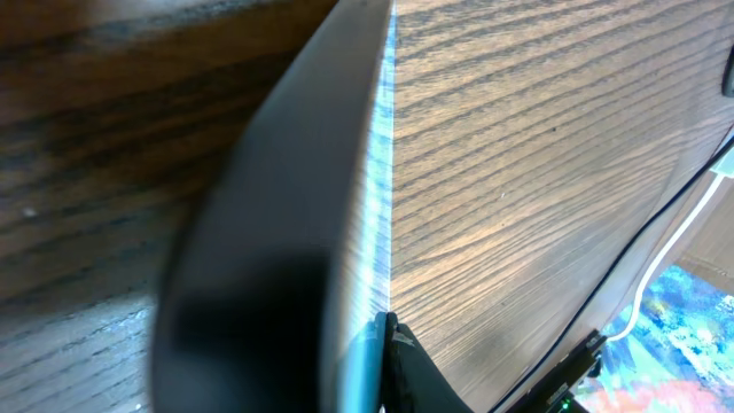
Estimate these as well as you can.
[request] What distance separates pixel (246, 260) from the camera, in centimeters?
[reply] About 7.5 centimeters from the camera.
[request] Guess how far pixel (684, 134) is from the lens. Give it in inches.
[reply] About 10.9 inches from the camera.
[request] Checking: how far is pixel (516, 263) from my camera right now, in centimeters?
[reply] 20.1 centimeters from the camera.
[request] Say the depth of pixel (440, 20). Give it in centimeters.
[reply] Pixel (440, 20) sits about 8.5 centimeters away.
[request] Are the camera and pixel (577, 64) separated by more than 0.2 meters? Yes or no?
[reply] No.
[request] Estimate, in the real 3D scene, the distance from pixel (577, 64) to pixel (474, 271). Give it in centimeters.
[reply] That's roughly 9.3 centimeters.
